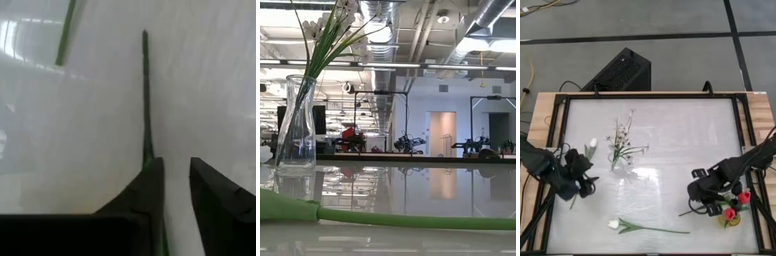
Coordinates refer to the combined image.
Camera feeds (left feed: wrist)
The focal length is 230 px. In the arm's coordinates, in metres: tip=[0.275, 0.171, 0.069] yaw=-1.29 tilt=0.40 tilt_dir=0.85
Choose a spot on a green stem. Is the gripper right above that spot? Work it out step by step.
Green stem: pixel (146, 99)
Going straight down, the gripper lands at: (190, 151)
Gap right in the picture ≈ -0.032 m
Gap up in the picture ≈ 0.040 m
Picture right, in the arm's axes = (cos(yaw), sin(yaw)) = (cos(-1.29), sin(-1.29)) = (0.277, -0.961)
Picture up, in the arm's axes = (-sin(yaw), cos(yaw)) = (0.961, 0.277)
Move = gap right × picture right + gap up × picture up = -0.032 × (0.277, -0.961) + 0.040 × (0.961, 0.277) = (0.030, 0.042) m
New position = tip + move = (0.275, 0.171) + (0.030, 0.042) = (0.305, 0.213) m
Length of the move = √(0.030² + 0.042²) = 0.052 m
Lined up (within 0.02 m)? 0.052 ≥ 0.02, so no
